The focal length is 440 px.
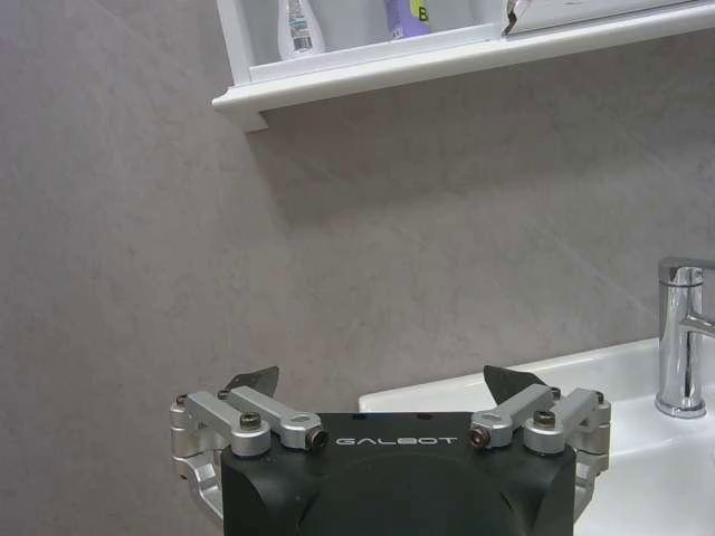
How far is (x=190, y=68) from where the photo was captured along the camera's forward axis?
1.716ft

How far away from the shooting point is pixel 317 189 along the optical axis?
0.549 m

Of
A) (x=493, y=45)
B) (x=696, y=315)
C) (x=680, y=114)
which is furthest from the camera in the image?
(x=680, y=114)

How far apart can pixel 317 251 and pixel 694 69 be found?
520 mm

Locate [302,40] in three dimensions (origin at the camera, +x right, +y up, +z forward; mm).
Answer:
(-62, 242, 455)

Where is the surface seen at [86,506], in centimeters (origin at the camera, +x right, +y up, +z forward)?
(-38.4, -32.6, 60.4)

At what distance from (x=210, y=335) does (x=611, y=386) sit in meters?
0.526

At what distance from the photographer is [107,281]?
55.8cm

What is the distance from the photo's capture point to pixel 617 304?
0.587 m

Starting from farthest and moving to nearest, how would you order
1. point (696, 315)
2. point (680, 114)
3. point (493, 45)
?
point (680, 114) → point (696, 315) → point (493, 45)

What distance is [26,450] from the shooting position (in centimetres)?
58.9

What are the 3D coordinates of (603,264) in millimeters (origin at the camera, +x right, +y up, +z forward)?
(319, 12, 578)

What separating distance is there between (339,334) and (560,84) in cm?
41.9

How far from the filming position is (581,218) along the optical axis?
1.860 feet

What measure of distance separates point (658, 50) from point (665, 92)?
50mm

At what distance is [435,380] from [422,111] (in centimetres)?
34.9

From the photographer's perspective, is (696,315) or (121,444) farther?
(121,444)

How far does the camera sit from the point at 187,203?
0.547m

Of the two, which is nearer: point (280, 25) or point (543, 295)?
point (280, 25)

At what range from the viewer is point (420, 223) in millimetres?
560

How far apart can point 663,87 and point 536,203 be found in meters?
0.209

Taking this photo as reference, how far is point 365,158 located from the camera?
1.788ft

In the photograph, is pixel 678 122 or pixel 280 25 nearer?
pixel 280 25
